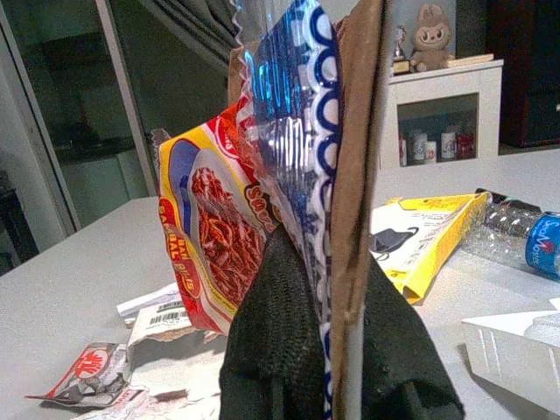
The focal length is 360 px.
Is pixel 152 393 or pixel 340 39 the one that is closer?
pixel 340 39

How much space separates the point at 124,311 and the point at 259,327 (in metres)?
0.31

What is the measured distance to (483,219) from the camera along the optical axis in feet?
1.20

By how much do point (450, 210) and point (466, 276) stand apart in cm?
9.5

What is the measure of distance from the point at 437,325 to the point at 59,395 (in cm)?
27.4

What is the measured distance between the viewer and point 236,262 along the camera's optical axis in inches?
5.48

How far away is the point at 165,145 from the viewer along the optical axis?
0.14m

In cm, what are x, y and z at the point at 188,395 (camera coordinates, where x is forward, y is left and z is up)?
(21.6, 5.7, -11.5)

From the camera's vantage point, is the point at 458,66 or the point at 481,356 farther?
the point at 458,66

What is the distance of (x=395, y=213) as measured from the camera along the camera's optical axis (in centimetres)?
41.8

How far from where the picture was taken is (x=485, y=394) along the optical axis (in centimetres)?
20.3

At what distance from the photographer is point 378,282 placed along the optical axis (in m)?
0.07

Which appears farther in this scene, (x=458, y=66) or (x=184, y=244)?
(x=458, y=66)

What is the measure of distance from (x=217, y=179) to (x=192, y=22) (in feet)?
4.59

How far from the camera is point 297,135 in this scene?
2.66 inches

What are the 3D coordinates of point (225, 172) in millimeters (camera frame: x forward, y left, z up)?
(121, 19, 12)

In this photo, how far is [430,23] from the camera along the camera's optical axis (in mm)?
1244
